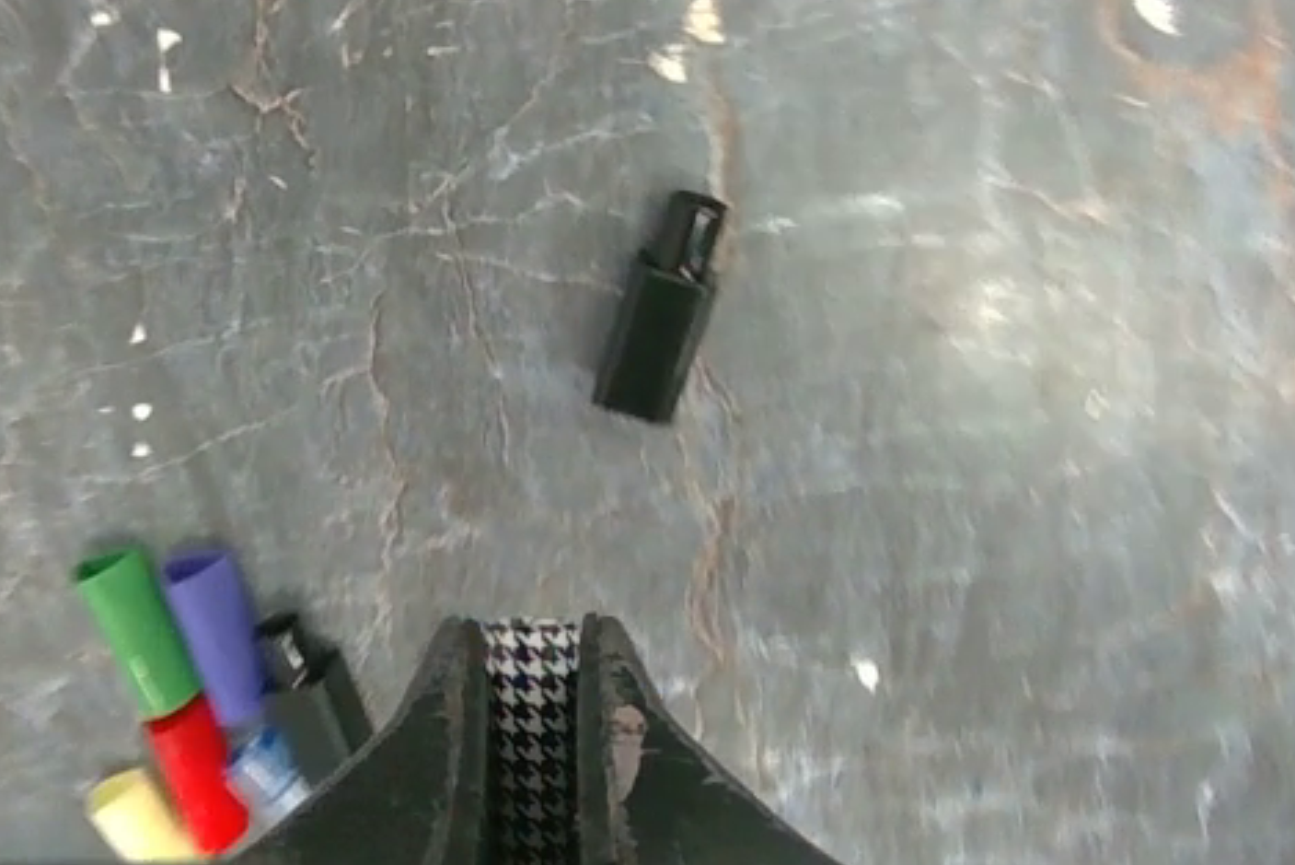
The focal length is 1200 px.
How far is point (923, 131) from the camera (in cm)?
16.9
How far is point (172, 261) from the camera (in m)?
0.190
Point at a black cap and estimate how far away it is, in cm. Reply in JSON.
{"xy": [664, 308], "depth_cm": 17.3}
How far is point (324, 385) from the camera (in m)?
0.196
